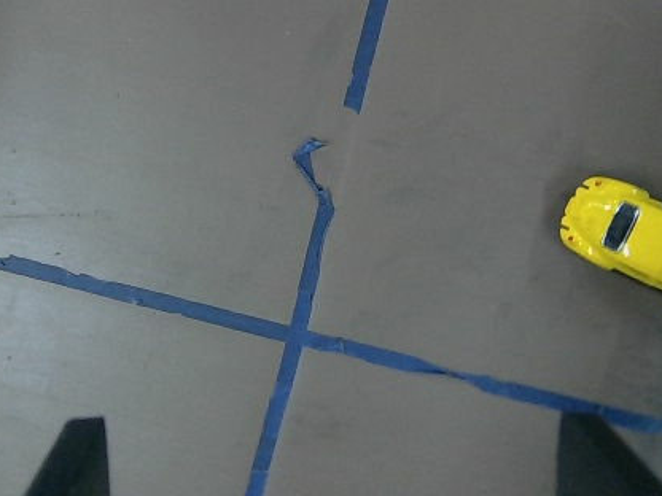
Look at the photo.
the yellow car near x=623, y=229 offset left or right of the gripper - right: 17cm
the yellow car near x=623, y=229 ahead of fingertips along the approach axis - 22cm
